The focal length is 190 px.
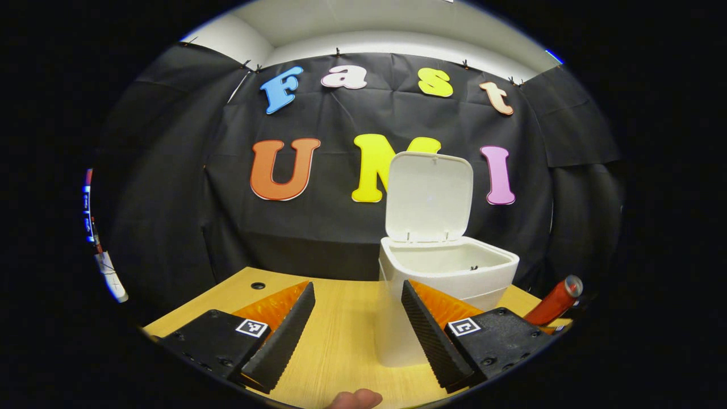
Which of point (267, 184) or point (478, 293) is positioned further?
point (267, 184)

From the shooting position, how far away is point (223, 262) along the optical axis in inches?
24.24

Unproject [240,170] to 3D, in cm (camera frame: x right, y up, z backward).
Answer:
(-48.1, 17.6, -59.3)

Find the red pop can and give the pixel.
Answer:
[554, 300]

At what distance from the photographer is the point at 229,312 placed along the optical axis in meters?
0.29

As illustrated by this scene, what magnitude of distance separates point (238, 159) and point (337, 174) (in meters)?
0.43

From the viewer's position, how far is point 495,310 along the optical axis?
0.07 metres

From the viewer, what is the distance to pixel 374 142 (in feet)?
1.97

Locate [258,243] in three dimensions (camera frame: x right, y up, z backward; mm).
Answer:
(-396, -148, -611)

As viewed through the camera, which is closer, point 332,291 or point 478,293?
point 478,293

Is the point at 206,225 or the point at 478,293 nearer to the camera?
the point at 478,293

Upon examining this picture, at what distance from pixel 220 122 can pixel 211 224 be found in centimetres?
52.6

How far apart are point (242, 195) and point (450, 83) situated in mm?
1090

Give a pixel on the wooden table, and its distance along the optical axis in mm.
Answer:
(335, 341), 288 mm

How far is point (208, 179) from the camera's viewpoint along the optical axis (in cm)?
56.0

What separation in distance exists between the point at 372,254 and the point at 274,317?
549 mm

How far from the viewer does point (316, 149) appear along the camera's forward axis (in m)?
0.61

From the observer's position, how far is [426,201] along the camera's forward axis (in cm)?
33.5

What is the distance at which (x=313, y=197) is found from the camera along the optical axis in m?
0.61

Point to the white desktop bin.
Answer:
(448, 273)
